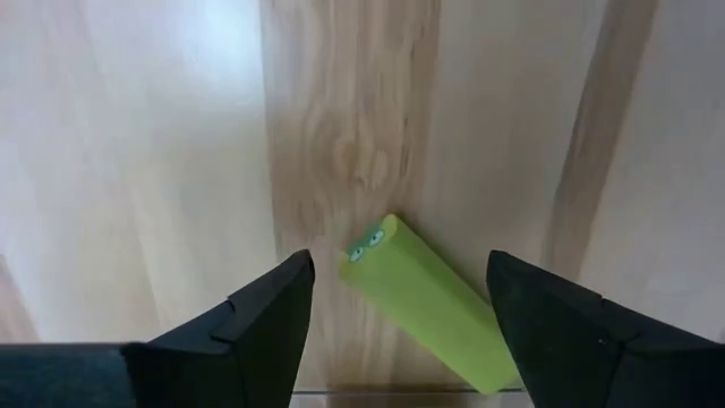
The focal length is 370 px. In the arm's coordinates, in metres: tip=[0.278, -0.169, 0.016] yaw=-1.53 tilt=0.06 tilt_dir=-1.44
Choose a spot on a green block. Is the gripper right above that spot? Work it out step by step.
Green block: pixel (393, 270)
Going straight down, the gripper lands at: (398, 267)
Gap right in the image ~ -0.001 m
Gap up in the image ~ -0.001 m
Image right, in the arm's axes = (cos(yaw), sin(yaw)) = (cos(-1.53), sin(-1.53)) = (0.041, -0.999)
Image up, in the arm's axes = (-sin(yaw), cos(yaw)) = (0.999, 0.041)
Move = gap right * image right + gap up * image up = -0.001 * (0.041, -0.999) + (-0.001) * (0.999, 0.041) = (-0.001, 0.001) m
Target = tip + move = (0.278, -0.169) + (-0.001, 0.001) = (0.277, -0.168) m
Distance to move = sqrt((-0.001)**2 + 0.001**2) = 0.001 m
Lined up (within 0.02 m)? 0.001 < 0.02, so yes
